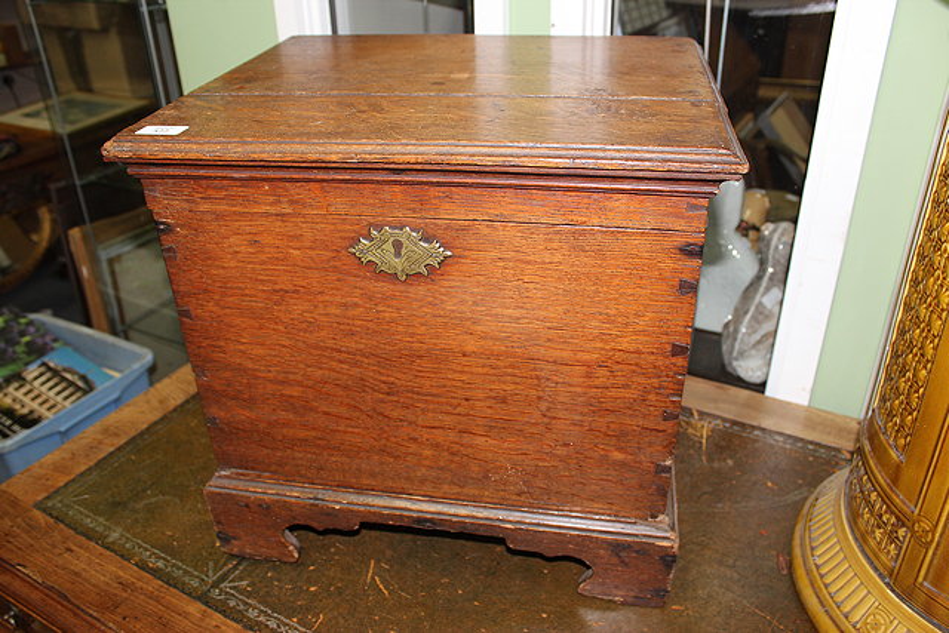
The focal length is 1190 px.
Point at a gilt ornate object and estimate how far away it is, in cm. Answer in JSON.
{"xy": [399, 252], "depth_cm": 103.2}
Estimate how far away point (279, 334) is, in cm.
109.6
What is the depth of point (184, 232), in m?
1.063
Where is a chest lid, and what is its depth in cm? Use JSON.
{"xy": [455, 107], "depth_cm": 106.4}
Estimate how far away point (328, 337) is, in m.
1.088
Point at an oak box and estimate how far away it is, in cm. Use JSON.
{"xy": [442, 285], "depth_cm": 103.8}
